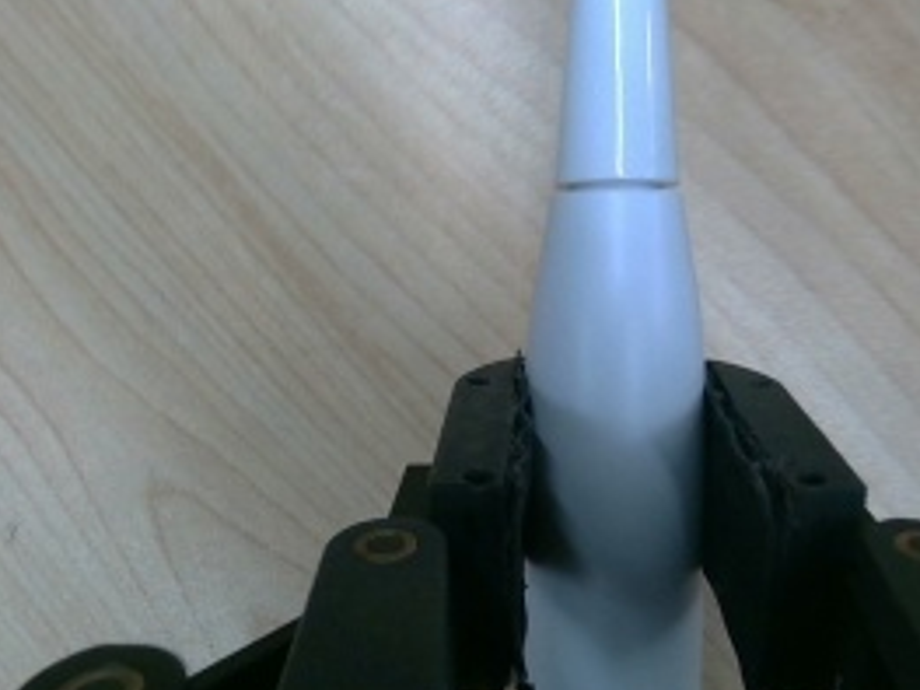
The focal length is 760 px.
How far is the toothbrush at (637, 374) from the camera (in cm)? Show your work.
True size: about 2.1 cm
Opposite edges: (529, 374), (701, 375)
Apparent size = sqrt((701 - 529)^2 + (375 - 374)^2) = 172 px
Depth = focal length * true size / apparent size = 760 * 2.1 / 172 = 9.3 cm
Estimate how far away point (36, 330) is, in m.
0.128
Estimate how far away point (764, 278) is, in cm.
12.5
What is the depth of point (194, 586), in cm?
12.9
